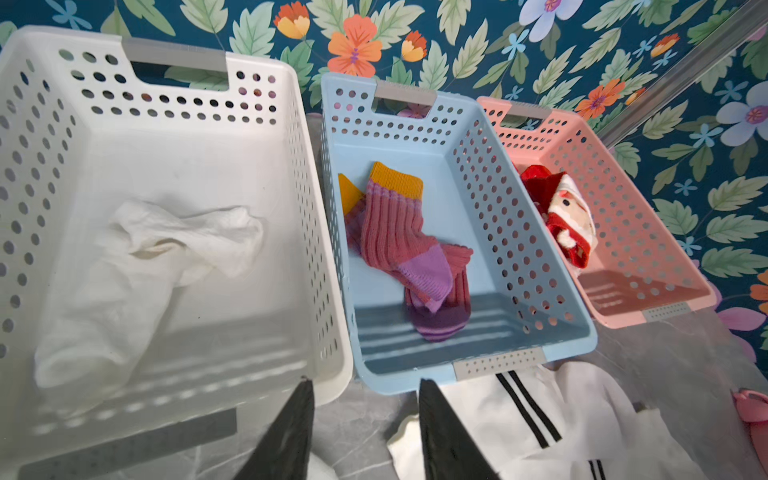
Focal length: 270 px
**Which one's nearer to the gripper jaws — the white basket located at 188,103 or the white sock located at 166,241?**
white sock

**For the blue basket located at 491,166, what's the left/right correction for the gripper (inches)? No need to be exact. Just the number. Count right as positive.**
6

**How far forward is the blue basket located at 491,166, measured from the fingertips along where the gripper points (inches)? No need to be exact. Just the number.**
11

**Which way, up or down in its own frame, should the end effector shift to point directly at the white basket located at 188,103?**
up

